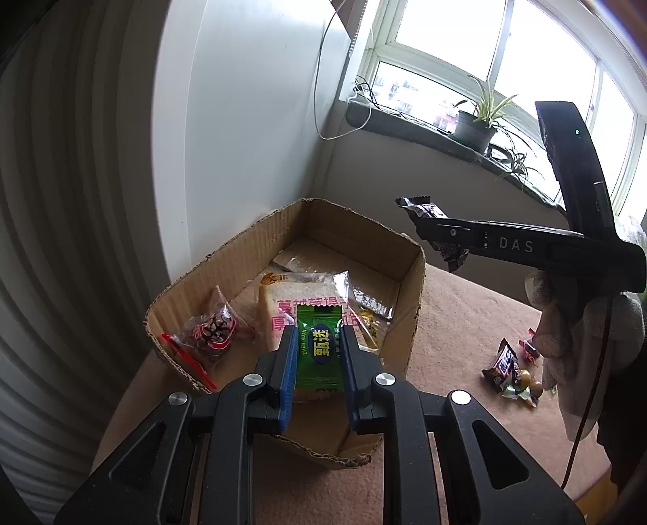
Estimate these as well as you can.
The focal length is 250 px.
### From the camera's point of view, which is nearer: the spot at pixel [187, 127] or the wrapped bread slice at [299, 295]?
The spot at pixel [187, 127].

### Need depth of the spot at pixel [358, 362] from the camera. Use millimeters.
90 mm.

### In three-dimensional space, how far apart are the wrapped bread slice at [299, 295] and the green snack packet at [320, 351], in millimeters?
98 mm.

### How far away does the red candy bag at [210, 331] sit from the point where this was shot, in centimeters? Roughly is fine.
16 cm.

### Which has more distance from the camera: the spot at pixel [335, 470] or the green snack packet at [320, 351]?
The spot at pixel [335, 470].

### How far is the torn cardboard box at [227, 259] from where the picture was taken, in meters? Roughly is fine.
0.21 m.

